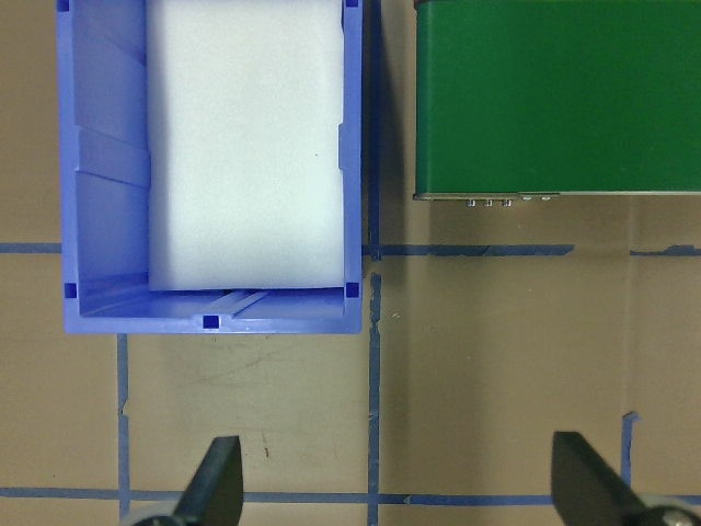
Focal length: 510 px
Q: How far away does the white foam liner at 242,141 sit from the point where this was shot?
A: 44.2 centimeters.
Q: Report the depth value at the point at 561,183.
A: 39.5 centimeters.
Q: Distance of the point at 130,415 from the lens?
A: 48.8 centimeters.
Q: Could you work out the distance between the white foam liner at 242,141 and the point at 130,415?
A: 28.3 centimeters.
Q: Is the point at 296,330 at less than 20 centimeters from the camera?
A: Nope.
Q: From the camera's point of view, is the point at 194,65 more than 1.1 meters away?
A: Nope.
